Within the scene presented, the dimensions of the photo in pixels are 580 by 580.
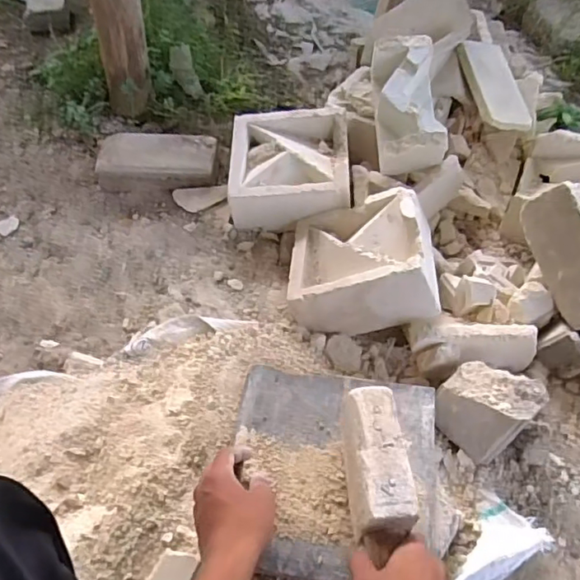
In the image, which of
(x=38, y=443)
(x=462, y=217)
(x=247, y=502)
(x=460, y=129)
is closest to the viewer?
(x=247, y=502)

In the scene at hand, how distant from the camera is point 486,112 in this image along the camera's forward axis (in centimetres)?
101.4

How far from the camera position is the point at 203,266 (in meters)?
0.927

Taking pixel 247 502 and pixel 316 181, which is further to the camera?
pixel 316 181

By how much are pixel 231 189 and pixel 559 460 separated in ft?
2.056

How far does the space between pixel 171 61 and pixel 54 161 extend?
32.1 cm

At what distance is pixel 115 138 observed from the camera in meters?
1.054

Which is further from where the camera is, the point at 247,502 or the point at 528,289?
the point at 528,289

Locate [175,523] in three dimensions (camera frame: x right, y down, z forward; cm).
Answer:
(-12.6, 25.8, 61.5)

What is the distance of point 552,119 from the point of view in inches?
44.38

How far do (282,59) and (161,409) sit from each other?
3.193 feet

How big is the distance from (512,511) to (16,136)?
3.677 ft

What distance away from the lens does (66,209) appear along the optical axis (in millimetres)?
1005

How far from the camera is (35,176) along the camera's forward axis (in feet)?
3.474

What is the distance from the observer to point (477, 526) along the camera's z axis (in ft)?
2.235

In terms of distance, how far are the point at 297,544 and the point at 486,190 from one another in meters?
0.725

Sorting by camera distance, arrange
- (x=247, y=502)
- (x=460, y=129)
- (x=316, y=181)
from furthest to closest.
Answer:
(x=460, y=129) > (x=316, y=181) > (x=247, y=502)

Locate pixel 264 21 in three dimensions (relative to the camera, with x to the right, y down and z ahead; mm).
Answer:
(-67, -691, 1433)

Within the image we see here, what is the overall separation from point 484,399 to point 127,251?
0.612 meters

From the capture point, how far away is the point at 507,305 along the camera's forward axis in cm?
82.7

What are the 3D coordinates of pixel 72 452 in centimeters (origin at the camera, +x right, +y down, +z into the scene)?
(-26.6, 19.9, 68.1)

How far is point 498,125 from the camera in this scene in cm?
102.1

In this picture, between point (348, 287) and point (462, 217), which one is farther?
point (462, 217)
